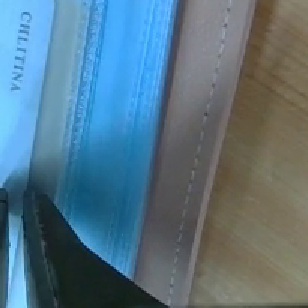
**From the camera, how far is the spot at pixel <265, 185>?
[A] 5 centimeters [B] 3 centimeters [C] 9 centimeters [D] 14 centimeters**
[D]

**Give an estimate of the distance between the spot at pixel <90, 137> and the spot at pixel <139, 54>.
[A] 2 centimeters [B] 1 centimeter**
[A]

**Guess how far the spot at pixel <139, 54> is from the lens.
[A] 13 centimeters [B] 8 centimeters [C] 4 centimeters**
[A]

